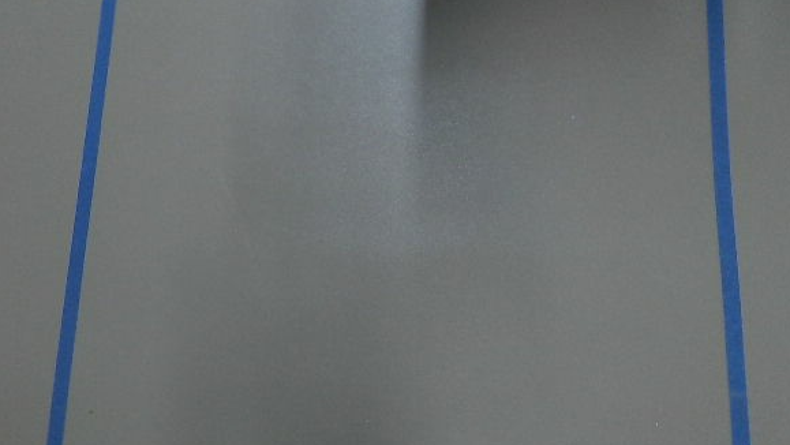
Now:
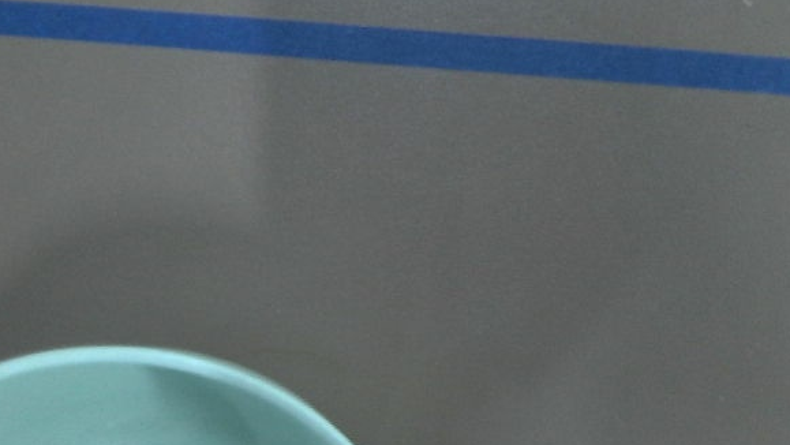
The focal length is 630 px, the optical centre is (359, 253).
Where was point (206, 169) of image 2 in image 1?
out of view
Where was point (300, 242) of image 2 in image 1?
out of view
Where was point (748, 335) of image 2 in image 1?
out of view
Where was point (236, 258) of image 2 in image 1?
out of view
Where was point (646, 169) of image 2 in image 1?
out of view
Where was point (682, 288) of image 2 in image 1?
out of view
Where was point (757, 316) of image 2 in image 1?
out of view
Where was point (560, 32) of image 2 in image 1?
out of view
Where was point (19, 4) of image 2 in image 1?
out of view
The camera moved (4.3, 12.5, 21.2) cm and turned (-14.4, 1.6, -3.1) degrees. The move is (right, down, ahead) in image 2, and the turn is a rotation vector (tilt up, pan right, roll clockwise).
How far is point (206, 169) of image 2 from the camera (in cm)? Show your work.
In image 1: out of view, so can't triangulate
Estimated depth ≈ 18.1 cm
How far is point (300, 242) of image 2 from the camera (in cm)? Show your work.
In image 1: out of view, so can't triangulate
Estimated depth ≈ 18.2 cm
